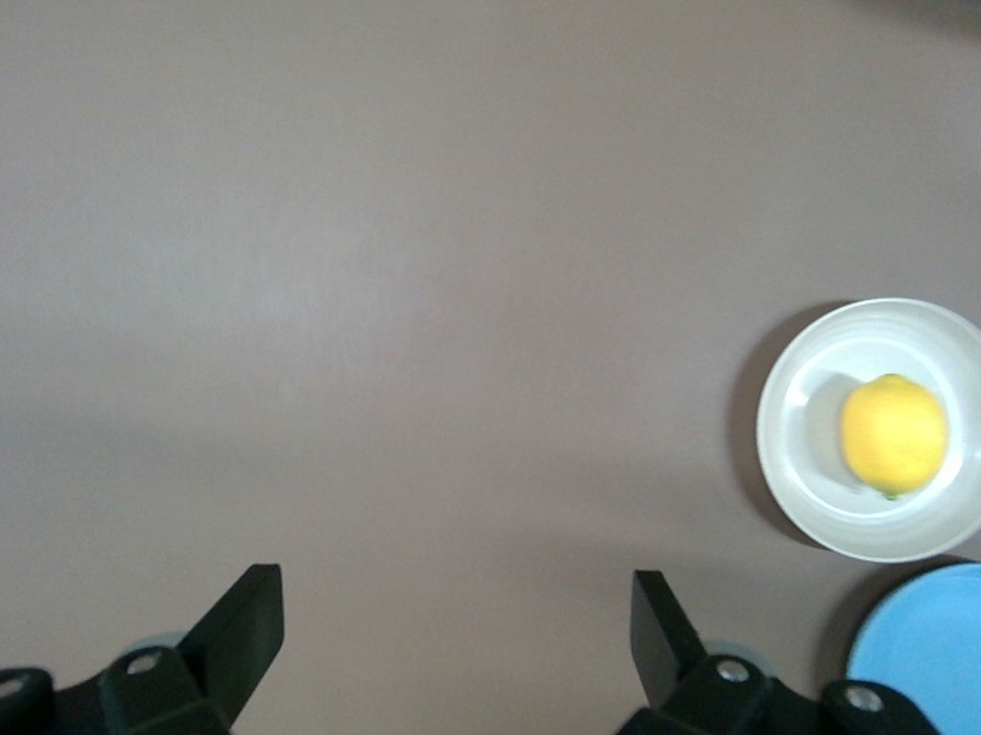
- how much further forward from the fingertips to the yellow lemon
Answer in m.
- 0.241 m forward.
- Sideways distance, fingertips to the beige plate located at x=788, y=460 in m?
- 0.235 m right or so.
- In the left-right direction, how far is the yellow lemon from the fingers in m?
- Just about 0.283 m right.
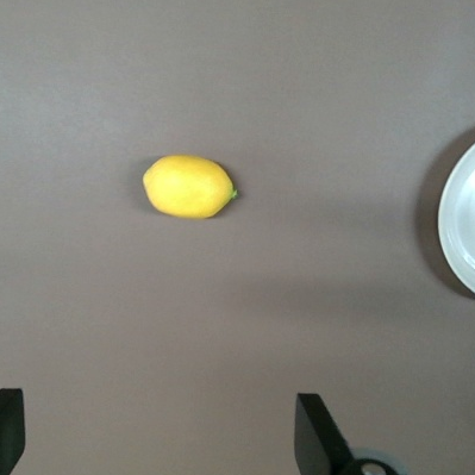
- how much further forward from the fingertips to the lemon located at x=188, y=187
Answer in m.
- 0.284 m forward.
- Sideways distance, fingertips to the lemon located at x=188, y=187 in m?
- 0.009 m right or so.
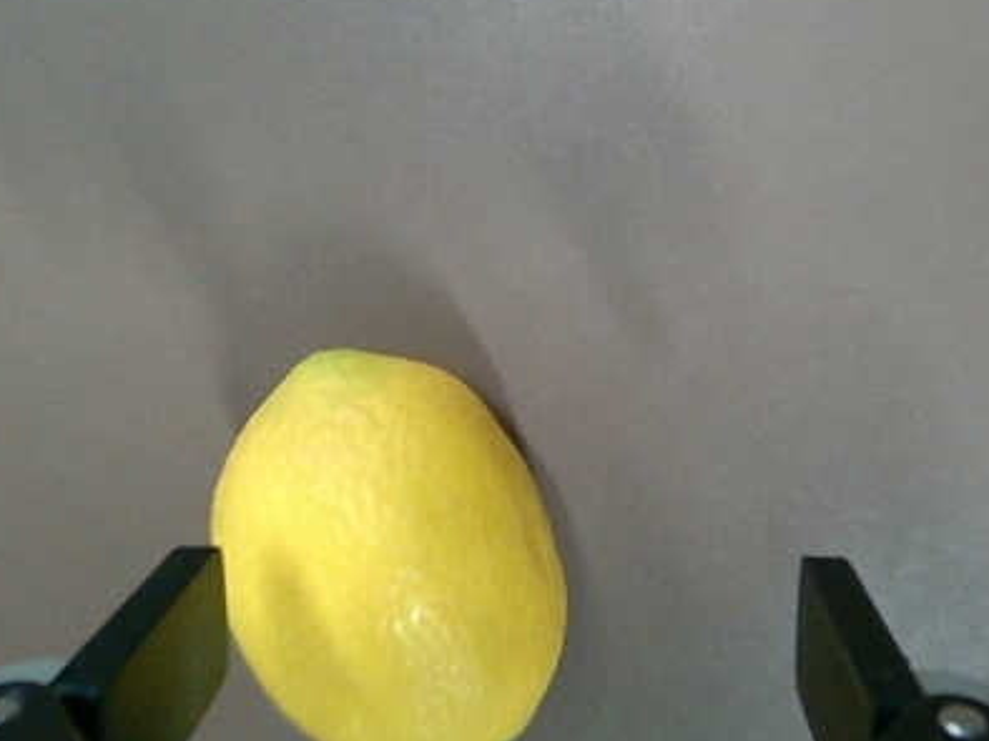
- how much further forward from the fingertips to the lemon located at x=392, y=558
Answer in m.
- 0.007 m forward.
- Sideways distance, fingertips to the lemon located at x=392, y=558 in m?
- 0.022 m left or so.
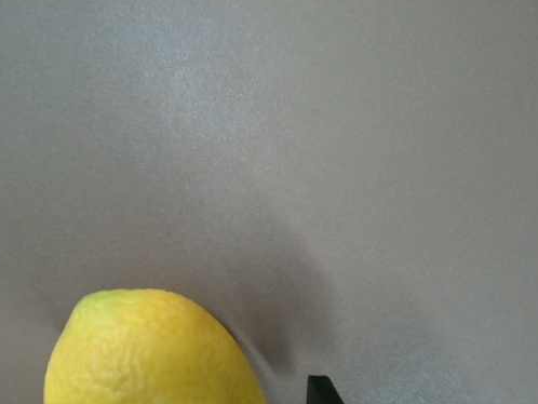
- Sideways distance, fingertips to the lemon located at x=159, y=389 in m?
- 0.005 m left or so.
